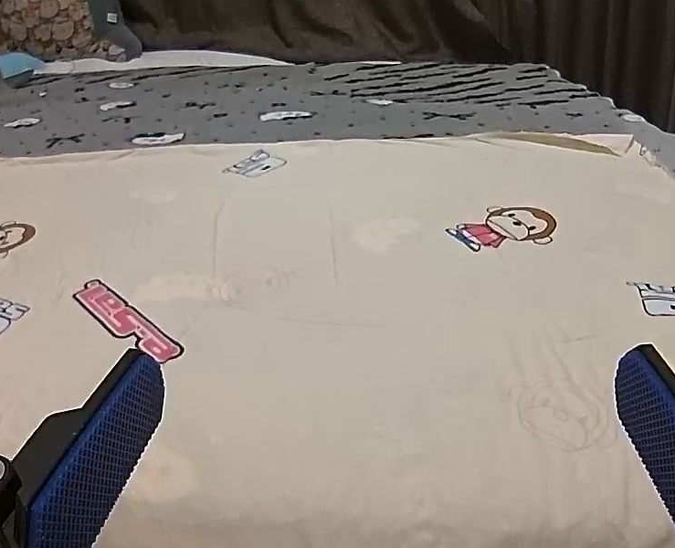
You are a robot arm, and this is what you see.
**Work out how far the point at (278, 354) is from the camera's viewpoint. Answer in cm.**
40.2 cm

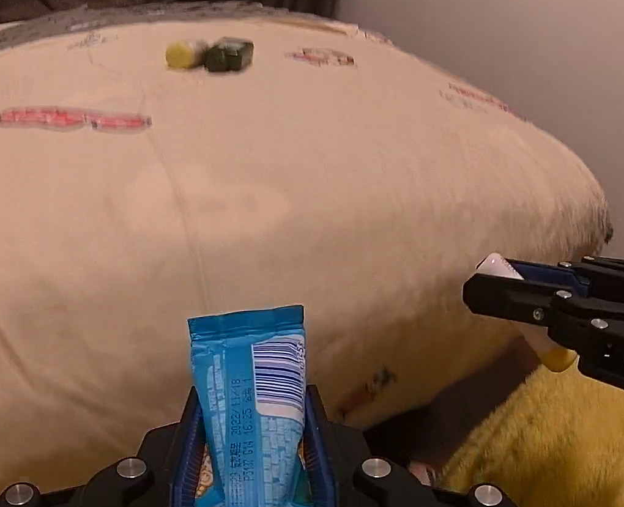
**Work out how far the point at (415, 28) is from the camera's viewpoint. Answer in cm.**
148.2 cm

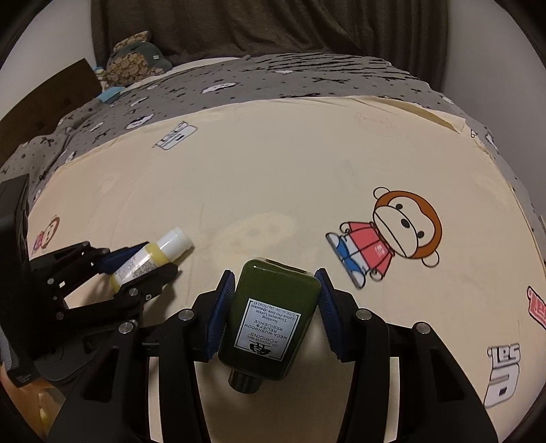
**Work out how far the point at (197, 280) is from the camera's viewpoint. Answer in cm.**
15.9 cm

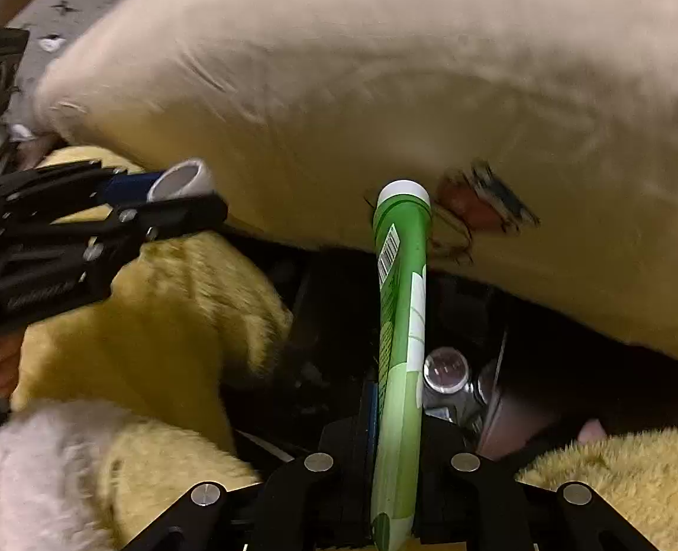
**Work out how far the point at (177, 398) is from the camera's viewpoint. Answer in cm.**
25.2 cm

